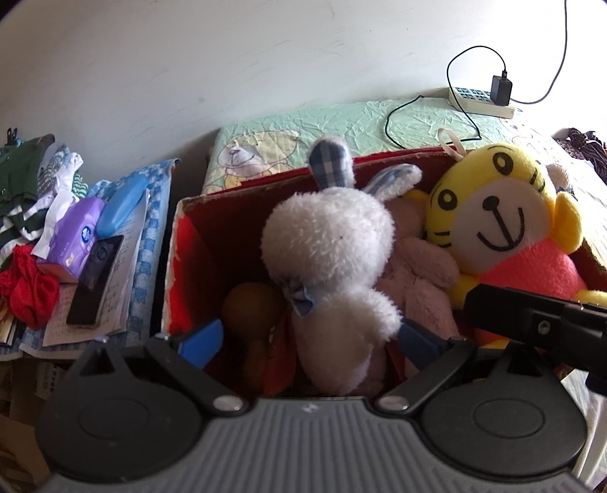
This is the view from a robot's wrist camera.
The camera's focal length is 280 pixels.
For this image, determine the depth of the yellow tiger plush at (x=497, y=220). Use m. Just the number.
0.158
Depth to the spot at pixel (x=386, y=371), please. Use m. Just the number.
0.175
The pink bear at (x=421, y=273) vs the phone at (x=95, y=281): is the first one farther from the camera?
no
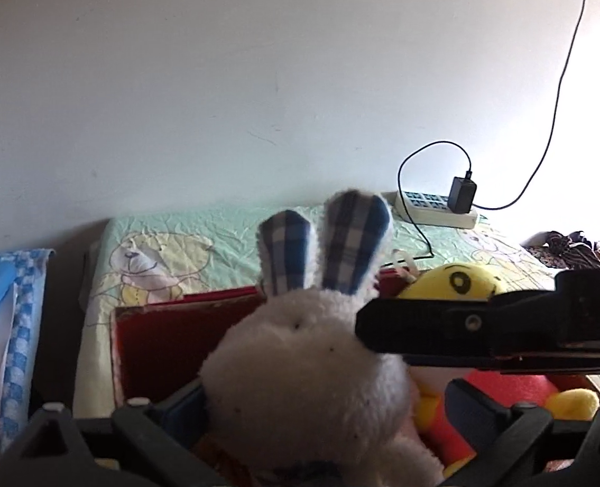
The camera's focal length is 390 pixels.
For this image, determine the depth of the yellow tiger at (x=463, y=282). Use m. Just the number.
0.267
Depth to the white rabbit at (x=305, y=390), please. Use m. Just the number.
0.111
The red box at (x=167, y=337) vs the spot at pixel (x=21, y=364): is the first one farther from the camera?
no
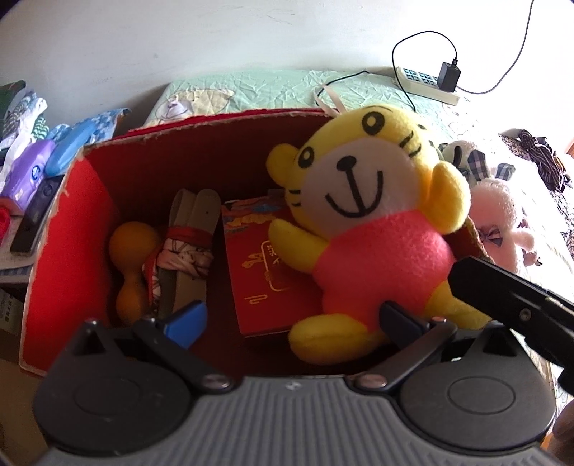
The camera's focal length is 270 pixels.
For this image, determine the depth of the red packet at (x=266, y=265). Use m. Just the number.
0.213
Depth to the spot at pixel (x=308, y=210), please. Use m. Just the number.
0.177
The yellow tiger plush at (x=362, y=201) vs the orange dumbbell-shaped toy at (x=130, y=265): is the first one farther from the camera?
no
